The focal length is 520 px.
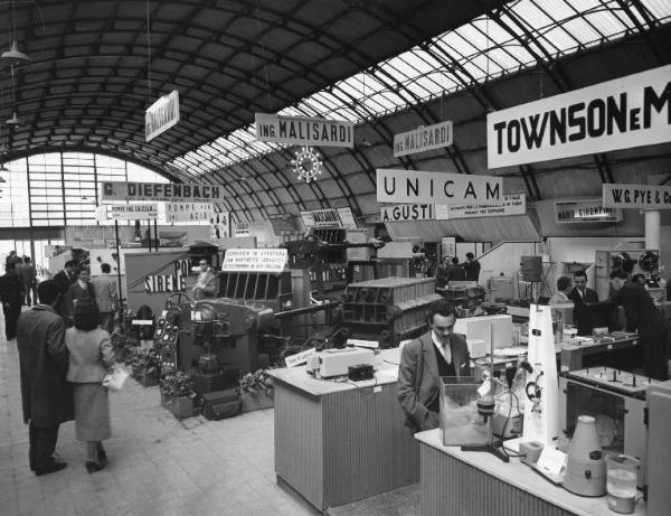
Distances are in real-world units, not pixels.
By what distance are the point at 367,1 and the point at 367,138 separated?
8627mm

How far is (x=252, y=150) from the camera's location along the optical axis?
2780 centimetres

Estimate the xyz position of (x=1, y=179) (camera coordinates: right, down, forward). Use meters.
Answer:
(-12.47, -2.92, 19.38)

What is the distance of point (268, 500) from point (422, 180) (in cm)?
551

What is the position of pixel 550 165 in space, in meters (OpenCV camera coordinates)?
(7.06, -3.04, 17.00)

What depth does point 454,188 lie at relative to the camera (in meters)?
8.77

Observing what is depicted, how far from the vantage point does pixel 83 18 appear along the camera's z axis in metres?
15.0

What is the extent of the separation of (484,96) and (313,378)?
1444cm

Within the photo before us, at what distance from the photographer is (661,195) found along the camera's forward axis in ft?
35.3

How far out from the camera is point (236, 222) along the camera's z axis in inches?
1483

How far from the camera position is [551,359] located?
2.72 m

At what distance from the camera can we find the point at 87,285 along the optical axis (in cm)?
938

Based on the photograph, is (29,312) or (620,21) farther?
(620,21)

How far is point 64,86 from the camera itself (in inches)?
846

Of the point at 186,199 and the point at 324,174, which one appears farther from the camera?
the point at 324,174

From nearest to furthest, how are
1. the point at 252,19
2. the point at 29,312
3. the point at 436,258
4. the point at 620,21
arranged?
the point at 29,312 → the point at 620,21 → the point at 252,19 → the point at 436,258

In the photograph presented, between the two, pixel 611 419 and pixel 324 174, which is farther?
pixel 324 174

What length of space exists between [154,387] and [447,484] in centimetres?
634

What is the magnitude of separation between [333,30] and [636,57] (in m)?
8.30

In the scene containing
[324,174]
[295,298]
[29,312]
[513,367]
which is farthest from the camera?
[324,174]

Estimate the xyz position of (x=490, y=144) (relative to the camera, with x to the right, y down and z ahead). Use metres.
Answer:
(1.25, -0.91, 4.18)

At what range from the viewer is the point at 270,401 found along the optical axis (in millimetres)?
7094

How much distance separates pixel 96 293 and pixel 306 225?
1925 centimetres
